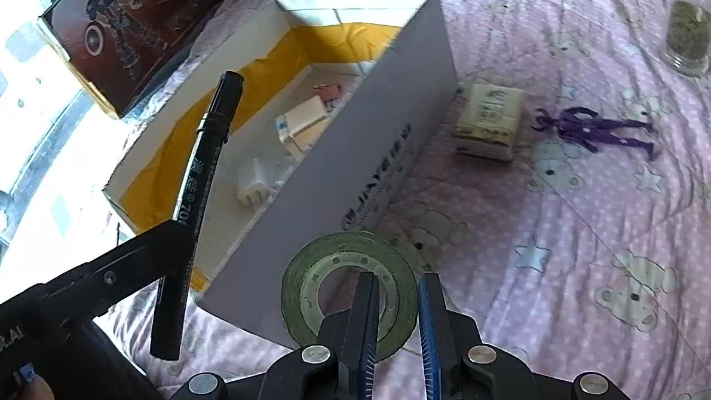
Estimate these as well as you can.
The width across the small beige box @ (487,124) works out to 5.3 cm.
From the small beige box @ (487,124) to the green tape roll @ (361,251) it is 21.8 cm.
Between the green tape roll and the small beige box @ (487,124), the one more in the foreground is the green tape roll.
